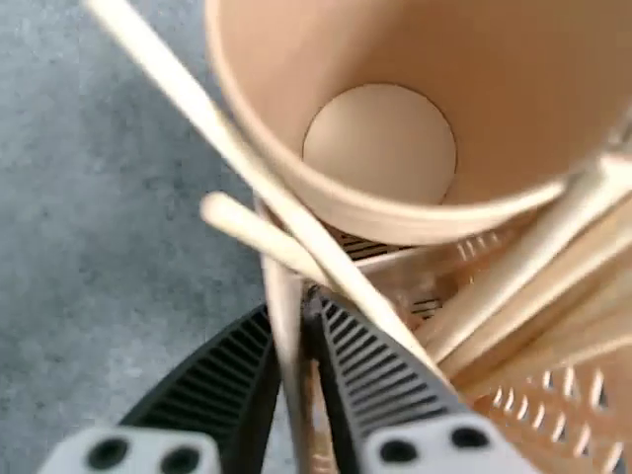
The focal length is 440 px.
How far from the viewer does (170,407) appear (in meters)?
0.084

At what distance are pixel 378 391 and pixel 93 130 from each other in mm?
216

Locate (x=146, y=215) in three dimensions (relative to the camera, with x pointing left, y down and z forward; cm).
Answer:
(8.8, -1.1, 23.2)

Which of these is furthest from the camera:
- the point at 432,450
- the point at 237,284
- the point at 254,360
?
the point at 237,284

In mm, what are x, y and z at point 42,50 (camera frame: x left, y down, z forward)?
(148, -100, 241)

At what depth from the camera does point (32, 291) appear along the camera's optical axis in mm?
235

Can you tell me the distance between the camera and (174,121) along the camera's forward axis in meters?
0.233

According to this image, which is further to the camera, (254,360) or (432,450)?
(254,360)

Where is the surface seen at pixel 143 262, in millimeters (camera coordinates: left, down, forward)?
(89, 13, 230)

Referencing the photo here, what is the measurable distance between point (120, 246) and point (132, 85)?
0.085 metres

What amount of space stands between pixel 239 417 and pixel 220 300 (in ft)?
0.469

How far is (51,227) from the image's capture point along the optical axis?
237 millimetres

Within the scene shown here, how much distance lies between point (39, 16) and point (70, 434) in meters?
0.222

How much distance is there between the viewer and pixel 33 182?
23.9 cm

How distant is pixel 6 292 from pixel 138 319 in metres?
0.076

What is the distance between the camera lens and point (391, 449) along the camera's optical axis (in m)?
0.071

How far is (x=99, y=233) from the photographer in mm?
234

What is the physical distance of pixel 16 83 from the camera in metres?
0.242

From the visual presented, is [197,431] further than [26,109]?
No

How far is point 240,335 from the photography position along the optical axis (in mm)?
107

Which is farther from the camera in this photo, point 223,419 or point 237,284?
point 237,284

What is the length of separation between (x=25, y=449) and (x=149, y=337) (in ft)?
0.298

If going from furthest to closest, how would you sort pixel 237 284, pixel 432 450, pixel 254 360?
pixel 237 284 → pixel 254 360 → pixel 432 450
